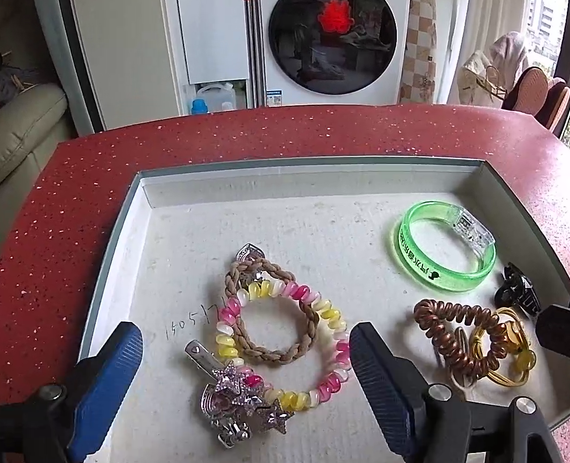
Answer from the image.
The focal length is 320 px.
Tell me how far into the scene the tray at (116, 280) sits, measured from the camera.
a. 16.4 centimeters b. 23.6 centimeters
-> a
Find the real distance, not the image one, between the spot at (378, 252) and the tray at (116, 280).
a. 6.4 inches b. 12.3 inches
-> a
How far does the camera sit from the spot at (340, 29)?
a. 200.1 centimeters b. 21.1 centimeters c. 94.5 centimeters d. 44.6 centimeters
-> c
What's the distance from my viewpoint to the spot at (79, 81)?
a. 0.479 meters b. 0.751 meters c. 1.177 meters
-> b
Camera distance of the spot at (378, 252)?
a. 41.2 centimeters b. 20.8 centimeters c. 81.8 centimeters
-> b
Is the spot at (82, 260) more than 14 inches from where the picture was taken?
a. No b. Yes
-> a
